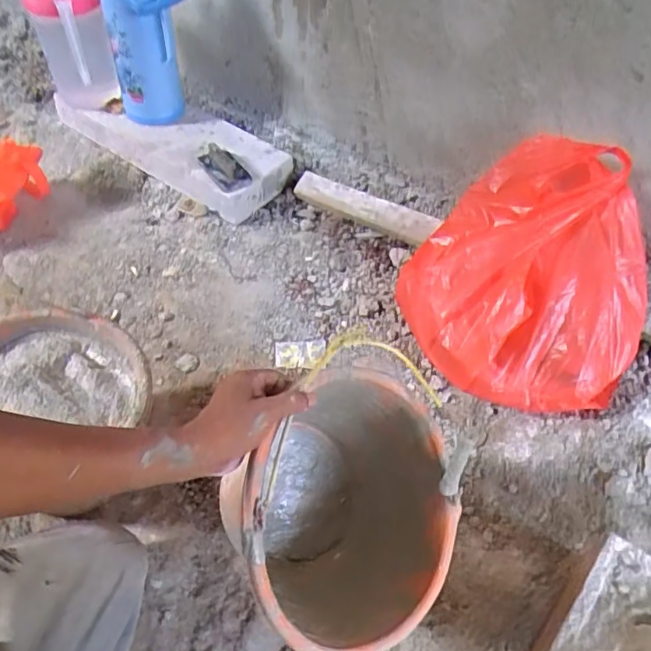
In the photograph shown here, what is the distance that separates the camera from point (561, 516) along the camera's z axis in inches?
30.65

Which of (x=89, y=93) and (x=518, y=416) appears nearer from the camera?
(x=518, y=416)

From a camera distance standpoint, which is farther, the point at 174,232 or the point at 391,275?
the point at 174,232

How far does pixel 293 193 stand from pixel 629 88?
2.370ft

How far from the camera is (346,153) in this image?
1.383 m

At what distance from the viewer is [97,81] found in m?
1.431

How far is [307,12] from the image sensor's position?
1472 mm

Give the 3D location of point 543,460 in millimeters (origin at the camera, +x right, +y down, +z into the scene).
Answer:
(327, 203, 825)

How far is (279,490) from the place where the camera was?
73.4 centimetres

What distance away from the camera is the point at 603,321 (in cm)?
79.6

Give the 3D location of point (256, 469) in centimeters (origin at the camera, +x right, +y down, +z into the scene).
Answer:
(-6.6, 13.8, 52.6)

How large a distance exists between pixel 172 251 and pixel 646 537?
3.336 ft

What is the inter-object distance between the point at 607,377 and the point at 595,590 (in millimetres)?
337

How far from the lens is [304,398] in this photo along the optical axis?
55.0 cm

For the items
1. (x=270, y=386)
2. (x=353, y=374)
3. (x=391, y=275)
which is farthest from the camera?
(x=391, y=275)

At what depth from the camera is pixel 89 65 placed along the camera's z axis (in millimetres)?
1408

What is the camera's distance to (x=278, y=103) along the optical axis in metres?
1.533

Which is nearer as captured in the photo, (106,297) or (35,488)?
(35,488)

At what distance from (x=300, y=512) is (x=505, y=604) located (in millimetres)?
292

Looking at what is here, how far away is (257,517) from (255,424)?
88 millimetres

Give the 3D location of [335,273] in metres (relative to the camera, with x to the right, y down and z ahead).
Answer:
(0.020, -0.107, 1.132)

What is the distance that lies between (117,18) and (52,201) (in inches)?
18.12

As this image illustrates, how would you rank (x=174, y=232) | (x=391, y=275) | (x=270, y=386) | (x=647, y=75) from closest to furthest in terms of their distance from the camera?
(x=270, y=386) < (x=647, y=75) < (x=391, y=275) < (x=174, y=232)
